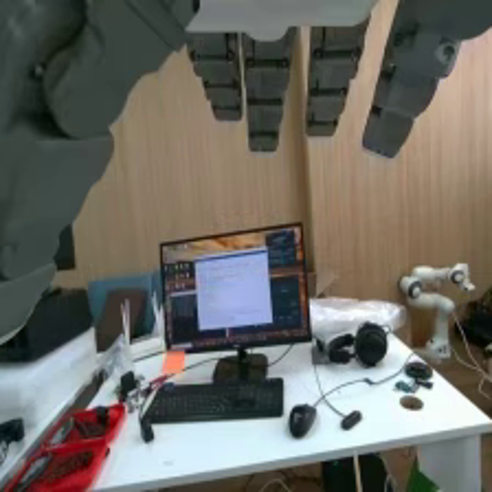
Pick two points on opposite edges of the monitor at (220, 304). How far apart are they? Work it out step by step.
Real span ≈ 51.3 cm
Edges: (166, 308), (306, 298)
Apparent span = √((306 - 166)² + (308 - 298)²) = 140 px
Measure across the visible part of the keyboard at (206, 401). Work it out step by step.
Real span ≈ 42.7 cm
Edges: (149, 405), (281, 397)
Apparent span = √((281 - 149)² + (405 - 397)²) = 132 px
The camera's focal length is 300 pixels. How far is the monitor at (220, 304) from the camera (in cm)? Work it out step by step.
Distance = focal length × real span / apparent span = 300 × 51.3 / 140 = 109.9 cm
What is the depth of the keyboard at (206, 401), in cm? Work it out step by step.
Distance = focal length × real span / apparent span = 300 × 42.7 / 132 = 97.0 cm
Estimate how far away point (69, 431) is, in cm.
89.8
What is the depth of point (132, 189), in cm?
263.6
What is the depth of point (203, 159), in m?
2.627
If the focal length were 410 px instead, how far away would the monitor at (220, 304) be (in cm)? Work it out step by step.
Distance = focal length × real span / apparent span = 410 × 51.3 / 140 = 150.2 cm
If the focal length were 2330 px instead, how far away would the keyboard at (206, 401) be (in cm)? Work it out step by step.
Distance = focal length × real span / apparent span = 2330 × 42.7 / 132 = 753.7 cm
